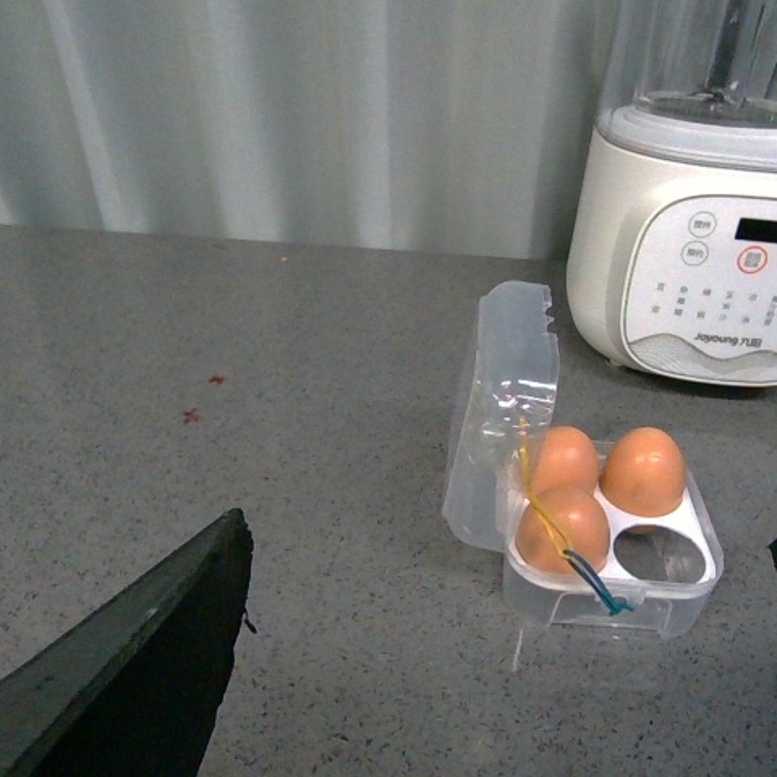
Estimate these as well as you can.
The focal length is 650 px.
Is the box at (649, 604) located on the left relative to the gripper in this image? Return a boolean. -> False
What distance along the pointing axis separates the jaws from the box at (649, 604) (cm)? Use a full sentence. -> For the fingertips to be even with the box at (649, 604), the arm must advance 12.9cm.
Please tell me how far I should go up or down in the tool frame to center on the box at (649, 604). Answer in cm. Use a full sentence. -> For the arm to point straight at the box at (649, 604), its up/down shift in the gripper's own frame is 15.8cm down.
